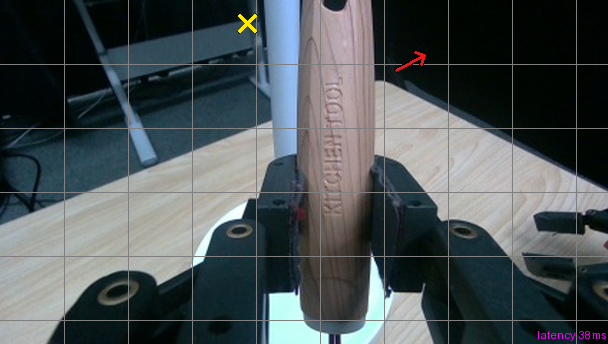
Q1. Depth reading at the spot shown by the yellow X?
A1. approx. 1.54 m

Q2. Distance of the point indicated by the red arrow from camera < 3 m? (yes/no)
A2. yes

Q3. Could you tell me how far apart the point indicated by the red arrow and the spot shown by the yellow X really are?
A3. approx. 0.88 m

